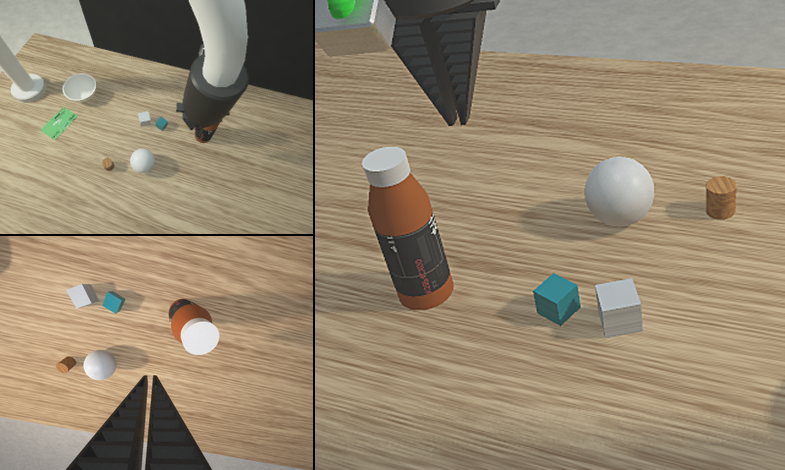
1. What's the distance from my viewpoint to the ball at <100, 365> in centimetres?
21.4 centimeters
2. From the camera, how far is pixel <244, 278> in centimetres?
19.2 centimeters
3. How far into the scene is the cylinder at <65, 364>, counting from the camera in centimetres?
24.8 centimeters
4. Depth ordering question: the cube at <113, 301> in front of the bottle at <196, 329> relative to the camera?
no
5. Find the distance between pixel <217, 238> and the camera. Answer in centimetres.
17.2 centimeters
6. Is distance camera to pixel <194, 373> smaller than 13 centimeters?
no
7. How far back from the lens is pixel <161, 314> in centimetres?
22.1 centimeters
